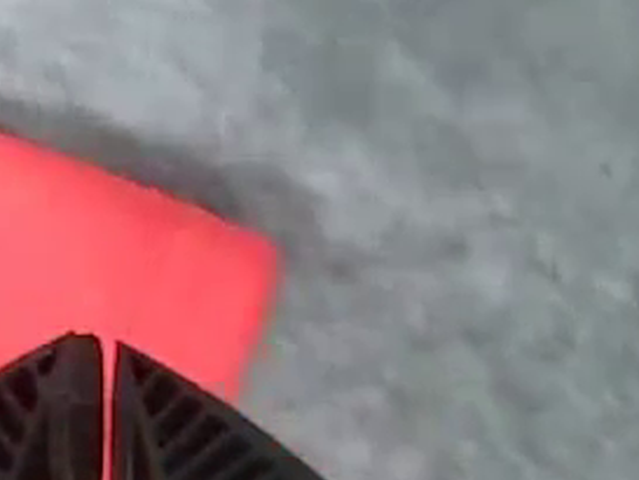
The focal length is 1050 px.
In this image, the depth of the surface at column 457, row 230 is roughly 174 mm.
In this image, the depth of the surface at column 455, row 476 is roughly 191 mm.
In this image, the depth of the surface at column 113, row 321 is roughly 169 mm.
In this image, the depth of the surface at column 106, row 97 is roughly 159 mm.
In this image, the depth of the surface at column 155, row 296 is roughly 168 mm.
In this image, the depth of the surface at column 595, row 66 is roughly 167 mm.
